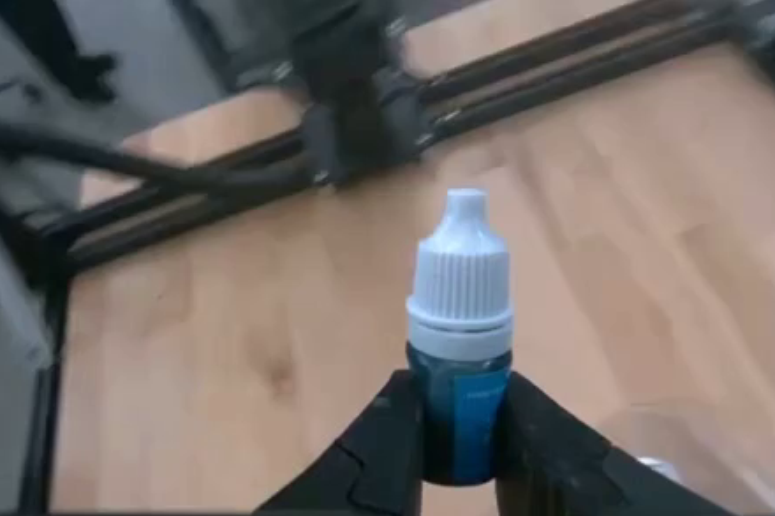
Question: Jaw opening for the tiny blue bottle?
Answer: 17 millimeters

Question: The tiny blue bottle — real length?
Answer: 48 millimeters

